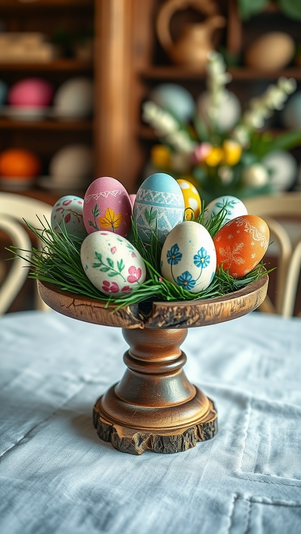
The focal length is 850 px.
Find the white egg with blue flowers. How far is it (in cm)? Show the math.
Pixel: (189, 257)
Endpoints: (187, 220), (190, 292)
Apparent size = √((190 - 187)² + (292 - 220)²) = 72 px
Actual size ≈ 5.8 cm
Distance from the camera = focal length × actual size / apparent size = 850 × 5.8 / 72 = 68.5 cm
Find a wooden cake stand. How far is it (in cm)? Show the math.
Pixel: (154, 368)
Endpoints: (143, 451), (164, 302)
Apparent size = √((164 - 143)² + (451 - 302)²) = 150 px
Actual size ≈ 13.0 cm
Distance from the camera = focal length × actual size / apparent size = 850 × 13.0 / 150 = 73.7 cm
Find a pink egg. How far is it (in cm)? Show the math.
Pixel: (107, 207)
Endpoints: (100, 178), (114, 232)
Apparent size = √((114 - 100)² + (232 - 178)²) = 56 px
Actual size ≈ 5.0 cm
Distance from the camera = focal length × actual size / apparent size = 850 × 5.0 / 56 = 75.9 cm
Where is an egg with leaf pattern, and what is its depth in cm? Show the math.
Pixel: (112, 263)
Endpoints: (85, 238), (137, 288)
Apparent size = √((137 - 85)² + (288 - 238)²) = 72 px
Actual size ≈ 5.9 cm
Distance from the camera = focal length × actual size / apparent size = 850 × 5.9 / 72 = 69.7 cm
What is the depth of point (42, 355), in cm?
93.9
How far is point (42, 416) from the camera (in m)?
0.793
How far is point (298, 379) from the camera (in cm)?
87.8
